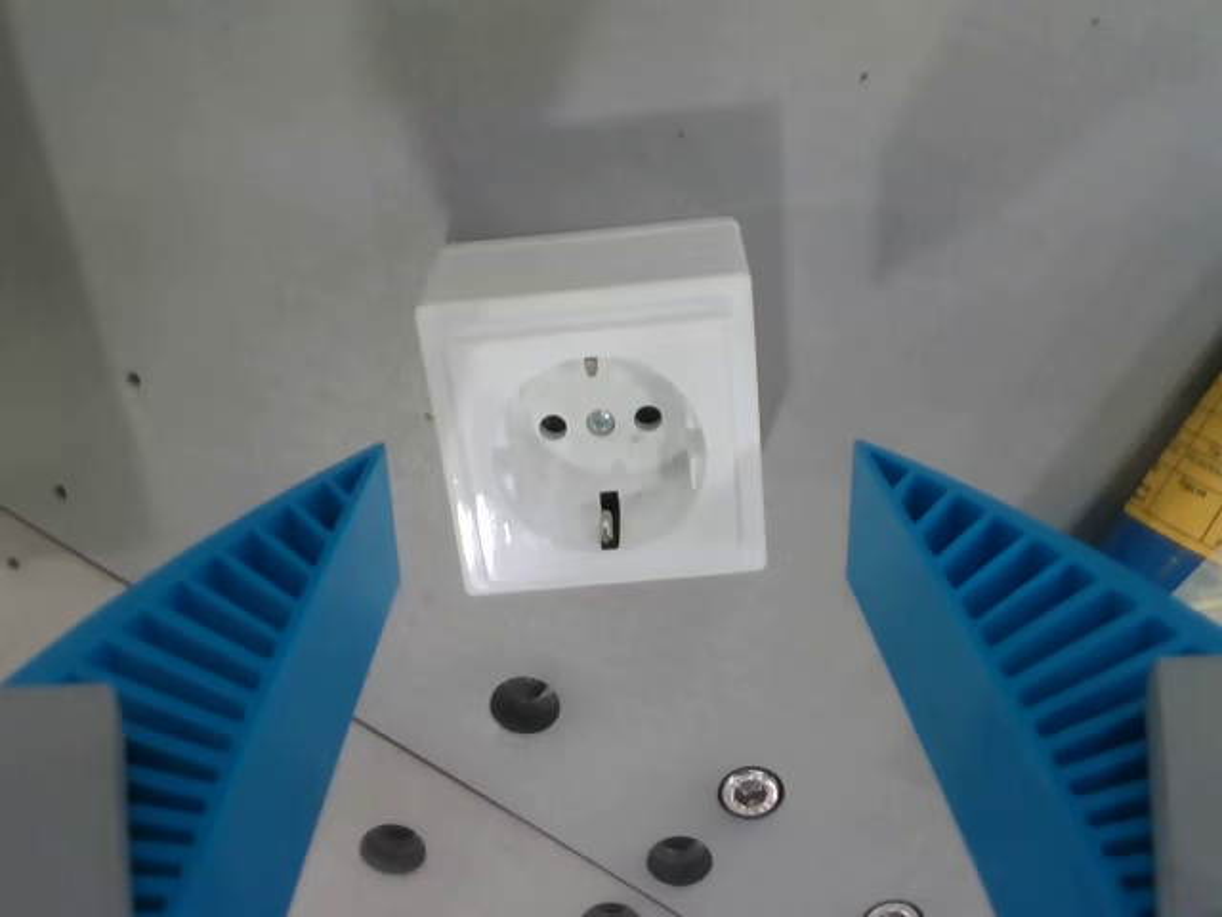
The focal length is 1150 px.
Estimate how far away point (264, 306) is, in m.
0.256
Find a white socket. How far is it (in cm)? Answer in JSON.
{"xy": [592, 354], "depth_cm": 20.8}
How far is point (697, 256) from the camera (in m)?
0.219
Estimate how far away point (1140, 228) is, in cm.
24.6
